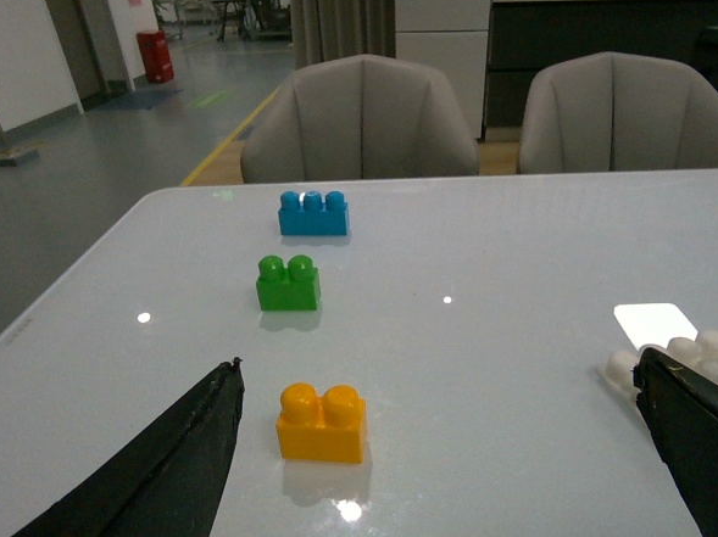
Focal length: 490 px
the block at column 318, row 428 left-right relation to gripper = Left
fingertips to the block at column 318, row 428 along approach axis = 0.167 metres
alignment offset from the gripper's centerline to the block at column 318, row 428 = Left by 0.056 metres; down by 0.221 metres
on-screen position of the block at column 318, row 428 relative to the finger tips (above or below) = Below
